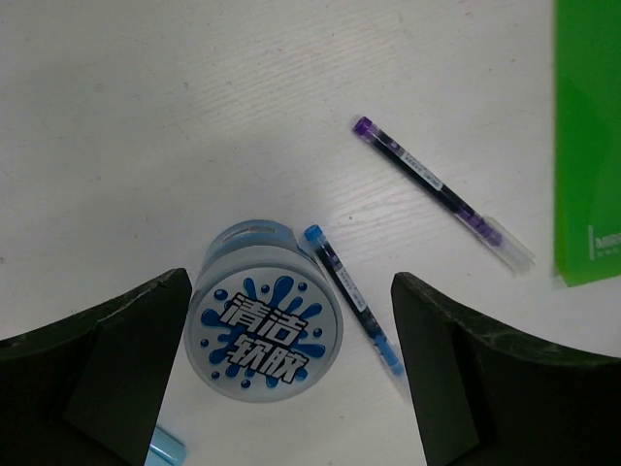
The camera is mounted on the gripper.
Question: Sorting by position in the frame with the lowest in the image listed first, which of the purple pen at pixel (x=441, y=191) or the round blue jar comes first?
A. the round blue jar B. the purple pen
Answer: A

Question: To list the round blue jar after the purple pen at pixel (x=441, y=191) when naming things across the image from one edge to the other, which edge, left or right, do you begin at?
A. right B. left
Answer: A

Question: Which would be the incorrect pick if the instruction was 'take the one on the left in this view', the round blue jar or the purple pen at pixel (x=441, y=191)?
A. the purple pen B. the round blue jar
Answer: A

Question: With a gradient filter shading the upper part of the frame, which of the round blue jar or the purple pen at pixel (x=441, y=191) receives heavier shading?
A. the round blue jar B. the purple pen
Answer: B

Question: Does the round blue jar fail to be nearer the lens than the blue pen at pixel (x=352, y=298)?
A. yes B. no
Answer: B

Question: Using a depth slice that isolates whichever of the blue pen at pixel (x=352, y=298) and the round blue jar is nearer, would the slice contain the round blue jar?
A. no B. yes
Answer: B

